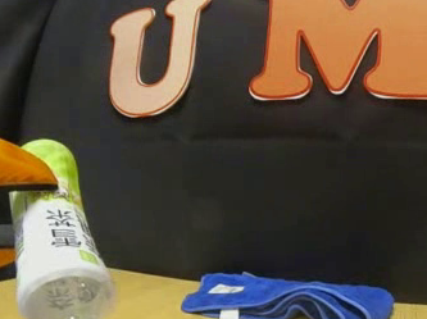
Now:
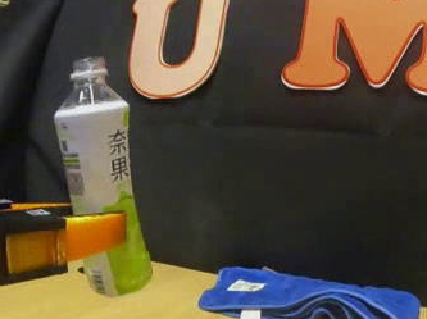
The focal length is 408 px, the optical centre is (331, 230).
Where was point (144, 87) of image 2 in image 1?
[124, 107]
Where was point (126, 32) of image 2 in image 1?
[105, 54]
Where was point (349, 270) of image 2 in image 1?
[324, 271]
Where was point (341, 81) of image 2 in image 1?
[305, 90]
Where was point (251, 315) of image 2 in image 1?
[230, 315]
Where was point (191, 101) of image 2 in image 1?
[168, 118]
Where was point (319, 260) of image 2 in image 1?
[295, 262]
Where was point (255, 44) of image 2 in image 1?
[224, 59]
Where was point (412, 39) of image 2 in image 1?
[368, 45]
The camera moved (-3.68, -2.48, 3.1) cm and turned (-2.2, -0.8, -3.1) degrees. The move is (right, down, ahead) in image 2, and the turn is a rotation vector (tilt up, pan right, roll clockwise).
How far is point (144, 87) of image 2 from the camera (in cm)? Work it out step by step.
Match in image 1: (124, 107)
Lens distortion: too large to triangulate
Estimated depth ≈ 73.5 cm
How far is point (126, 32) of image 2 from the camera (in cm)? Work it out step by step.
Match in image 1: (105, 54)
Lens distortion: too large to triangulate
Estimated depth ≈ 72.4 cm
